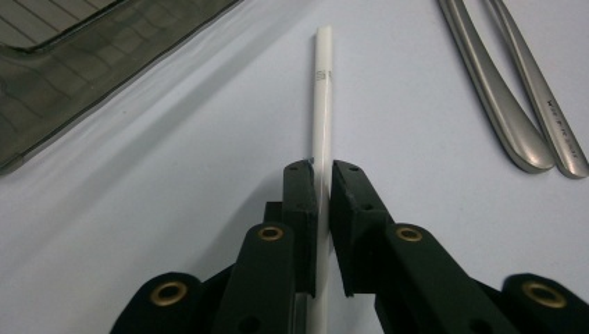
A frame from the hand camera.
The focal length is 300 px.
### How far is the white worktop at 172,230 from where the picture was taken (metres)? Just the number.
0.108

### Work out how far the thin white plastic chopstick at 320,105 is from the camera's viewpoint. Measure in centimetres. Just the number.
13.3

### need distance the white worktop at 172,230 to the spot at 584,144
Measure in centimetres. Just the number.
18.4

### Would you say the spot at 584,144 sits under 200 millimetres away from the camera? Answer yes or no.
Yes

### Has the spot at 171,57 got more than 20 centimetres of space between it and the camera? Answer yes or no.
No

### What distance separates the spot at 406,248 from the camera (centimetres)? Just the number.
6.5

